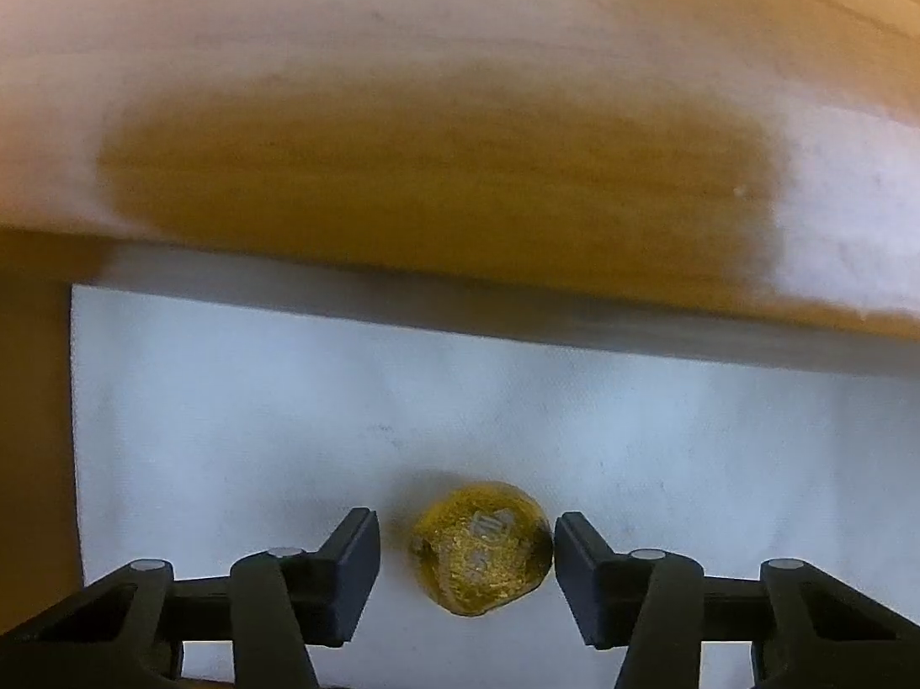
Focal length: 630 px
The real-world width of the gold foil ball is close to 0.031 m.
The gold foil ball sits 0.134 m from the camera.
